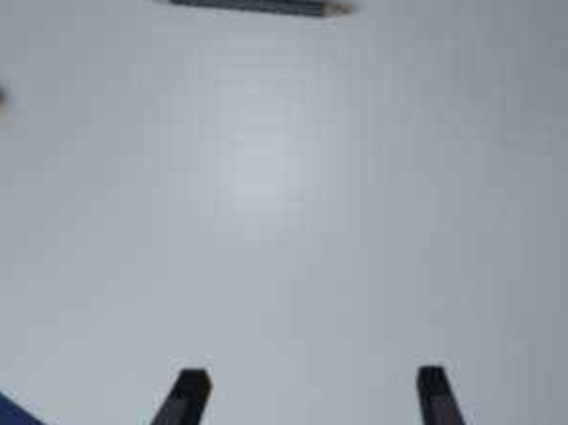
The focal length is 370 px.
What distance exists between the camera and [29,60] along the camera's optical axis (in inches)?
13.10

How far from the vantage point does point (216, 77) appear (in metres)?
0.293

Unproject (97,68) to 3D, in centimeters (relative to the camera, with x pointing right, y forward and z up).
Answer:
(-13.1, 31.9, 10.4)

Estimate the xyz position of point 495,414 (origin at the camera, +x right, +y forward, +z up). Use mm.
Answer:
(286, 429, -273)

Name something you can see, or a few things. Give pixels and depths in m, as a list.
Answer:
- pencil (247, 2): 0.251 m

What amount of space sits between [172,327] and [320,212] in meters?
0.280

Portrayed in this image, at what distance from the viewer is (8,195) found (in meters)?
0.428

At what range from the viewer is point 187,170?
34.8 centimetres

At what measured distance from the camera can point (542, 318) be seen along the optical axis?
0.324m

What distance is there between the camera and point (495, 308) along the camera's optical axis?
0.334 meters

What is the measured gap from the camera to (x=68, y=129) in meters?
0.360

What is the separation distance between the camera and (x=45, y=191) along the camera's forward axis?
1.348ft

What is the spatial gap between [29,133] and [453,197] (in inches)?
14.38
